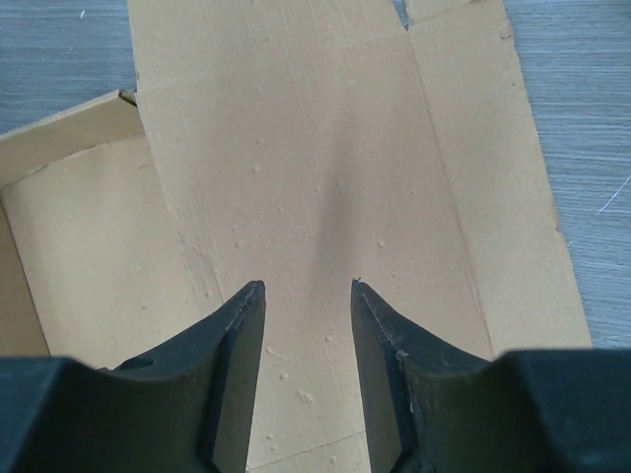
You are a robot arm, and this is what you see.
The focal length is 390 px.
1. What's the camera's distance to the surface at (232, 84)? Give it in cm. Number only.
24.3
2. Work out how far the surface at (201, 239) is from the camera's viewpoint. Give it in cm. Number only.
23.9
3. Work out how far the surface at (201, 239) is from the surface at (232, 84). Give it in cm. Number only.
10.0
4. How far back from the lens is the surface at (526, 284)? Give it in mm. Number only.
259
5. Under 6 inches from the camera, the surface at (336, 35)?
nope
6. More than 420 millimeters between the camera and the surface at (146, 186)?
nope
